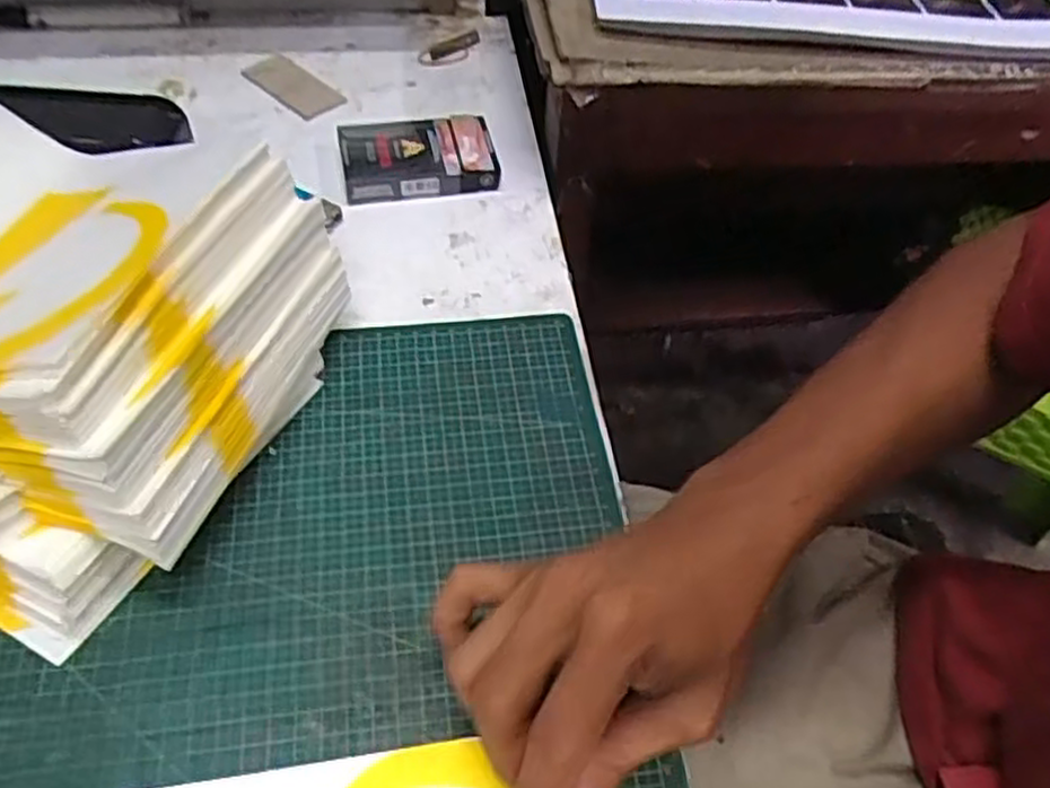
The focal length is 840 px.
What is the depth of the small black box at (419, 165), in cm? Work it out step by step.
Edge pixels: (342, 167), (495, 152)
Physical size: about 10.1 cm
Size in pixels = sqrt((495 - 342)^2 + (167 - 152)^2) = 154 px
Distance from the camera = focal length * physical size / size in pixels = 840 * 10.1 / 154 = 55.1 cm
